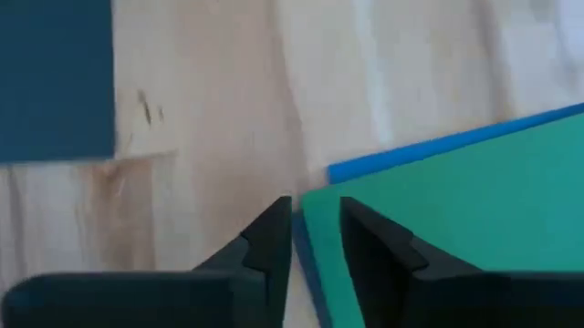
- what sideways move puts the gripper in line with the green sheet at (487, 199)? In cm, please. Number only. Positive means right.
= 9
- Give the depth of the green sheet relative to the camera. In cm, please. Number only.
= 15
